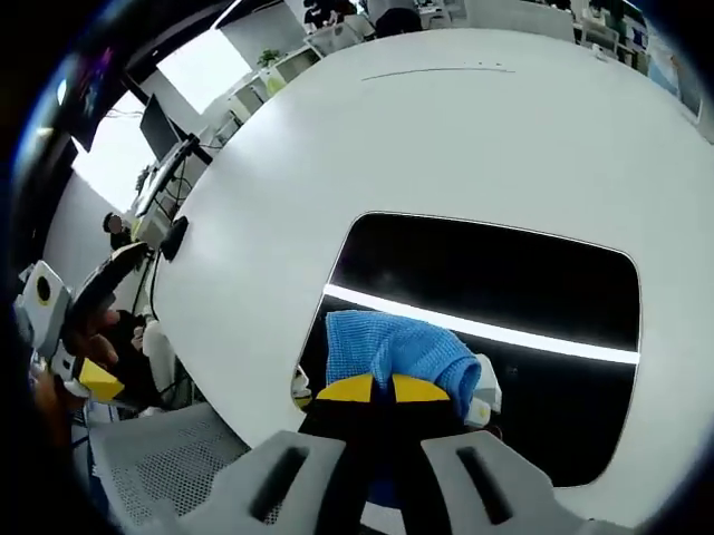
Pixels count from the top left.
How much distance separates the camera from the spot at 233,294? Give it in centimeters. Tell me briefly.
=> Estimated at 22.8 centimetres.
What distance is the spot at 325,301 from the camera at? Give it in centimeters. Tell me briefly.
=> It's 17.5 centimetres away.
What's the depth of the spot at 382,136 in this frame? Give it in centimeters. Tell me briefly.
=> Somewhere near 24.1 centimetres.
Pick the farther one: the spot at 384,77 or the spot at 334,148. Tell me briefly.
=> Looks like the spot at 384,77.
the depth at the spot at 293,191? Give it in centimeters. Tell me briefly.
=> Looks like 25.9 centimetres.
